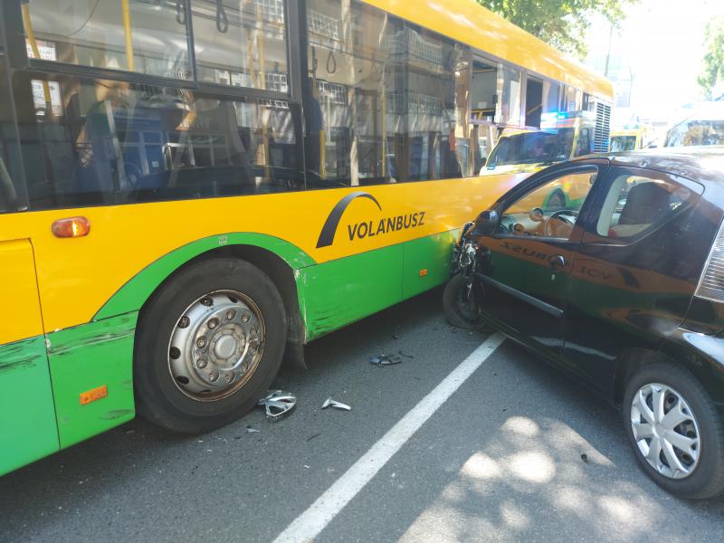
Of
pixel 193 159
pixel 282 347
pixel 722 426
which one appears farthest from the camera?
pixel 282 347

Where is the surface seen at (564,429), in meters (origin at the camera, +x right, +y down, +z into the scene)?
(1.35, 1.05, 3.38)

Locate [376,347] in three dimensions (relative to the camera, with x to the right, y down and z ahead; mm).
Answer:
(140, 711, 4781)

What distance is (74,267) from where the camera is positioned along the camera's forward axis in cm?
239

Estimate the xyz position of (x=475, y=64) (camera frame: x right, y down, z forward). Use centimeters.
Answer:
(125, -228, 561)

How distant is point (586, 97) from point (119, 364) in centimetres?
958

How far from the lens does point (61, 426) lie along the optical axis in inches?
96.3

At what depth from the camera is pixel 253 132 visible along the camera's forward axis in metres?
3.24

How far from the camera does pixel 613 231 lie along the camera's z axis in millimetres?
3217

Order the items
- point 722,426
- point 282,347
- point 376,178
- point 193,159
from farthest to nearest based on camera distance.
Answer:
1. point 376,178
2. point 282,347
3. point 193,159
4. point 722,426

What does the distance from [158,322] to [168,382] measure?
1.21ft

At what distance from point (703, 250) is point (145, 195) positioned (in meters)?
2.89

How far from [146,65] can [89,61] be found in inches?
11.6

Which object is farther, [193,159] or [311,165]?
[311,165]

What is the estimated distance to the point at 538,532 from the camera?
245 cm

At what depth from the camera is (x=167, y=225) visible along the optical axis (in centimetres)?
278

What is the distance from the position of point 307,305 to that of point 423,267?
178cm

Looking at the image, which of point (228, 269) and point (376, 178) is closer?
point (228, 269)

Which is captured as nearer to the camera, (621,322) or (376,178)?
(621,322)

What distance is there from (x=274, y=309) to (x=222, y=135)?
121 cm

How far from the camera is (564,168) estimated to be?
3893mm

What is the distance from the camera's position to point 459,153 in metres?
5.53

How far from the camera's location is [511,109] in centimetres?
648
